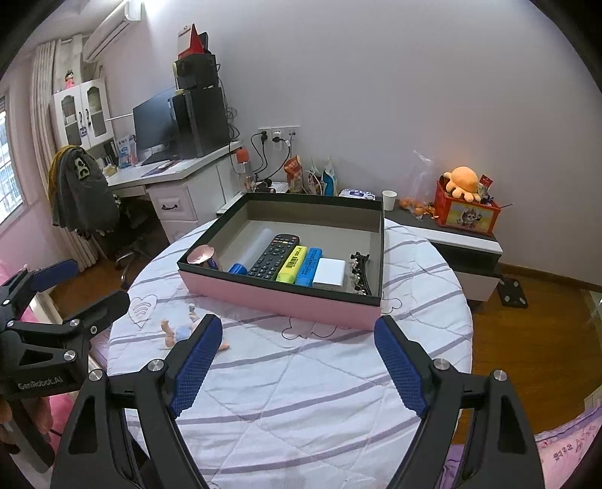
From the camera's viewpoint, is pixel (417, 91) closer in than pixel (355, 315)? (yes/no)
No
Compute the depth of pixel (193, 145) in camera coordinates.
The depth is 1008 mm.
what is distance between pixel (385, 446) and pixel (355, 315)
Close to 152 mm.
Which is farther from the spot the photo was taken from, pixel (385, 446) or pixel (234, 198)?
I'd go with pixel (234, 198).
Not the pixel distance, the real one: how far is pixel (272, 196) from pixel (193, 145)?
Estimated: 855 mm.
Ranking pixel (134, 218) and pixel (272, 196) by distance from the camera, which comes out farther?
Pixel (134, 218) lies farther out.
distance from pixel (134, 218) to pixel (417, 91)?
1821 mm
